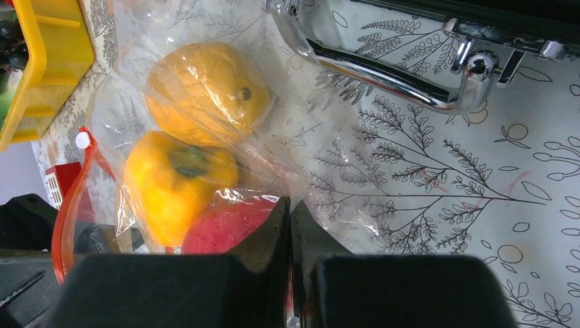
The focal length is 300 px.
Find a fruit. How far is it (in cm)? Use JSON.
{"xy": [210, 108], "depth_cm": 15.7}
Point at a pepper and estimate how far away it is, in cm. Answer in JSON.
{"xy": [176, 172], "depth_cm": 17.8}
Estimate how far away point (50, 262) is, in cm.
19.1
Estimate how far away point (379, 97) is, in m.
0.153
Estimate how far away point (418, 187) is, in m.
0.150
